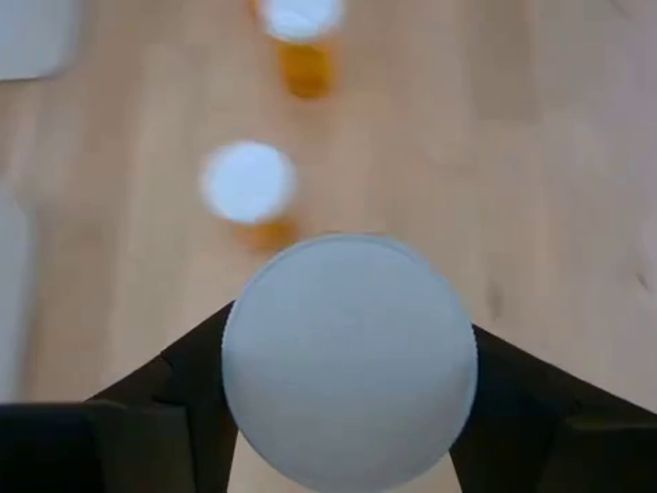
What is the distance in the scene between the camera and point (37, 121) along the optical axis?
1.053 ft

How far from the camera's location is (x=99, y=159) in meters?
0.31

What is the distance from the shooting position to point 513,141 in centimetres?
30.8

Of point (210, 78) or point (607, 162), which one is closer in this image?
point (607, 162)

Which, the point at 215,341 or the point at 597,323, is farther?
the point at 597,323

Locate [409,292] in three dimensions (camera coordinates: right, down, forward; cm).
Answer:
(1.4, 0.8, 7.7)

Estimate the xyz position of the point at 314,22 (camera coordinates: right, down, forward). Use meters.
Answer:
(-0.009, -0.131, 0.260)

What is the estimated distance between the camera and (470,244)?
288 millimetres

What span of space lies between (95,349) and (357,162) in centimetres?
21.2

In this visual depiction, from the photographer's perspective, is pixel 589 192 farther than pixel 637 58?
No

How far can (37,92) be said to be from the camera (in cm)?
32.8

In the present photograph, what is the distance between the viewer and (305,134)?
314 millimetres

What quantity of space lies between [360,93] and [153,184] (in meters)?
0.16

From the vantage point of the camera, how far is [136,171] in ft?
1.01

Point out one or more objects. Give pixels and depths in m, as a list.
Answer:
- white cap (349, 359): 0.074 m

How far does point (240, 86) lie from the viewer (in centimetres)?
32.6

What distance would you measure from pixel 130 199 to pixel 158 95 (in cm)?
8.5
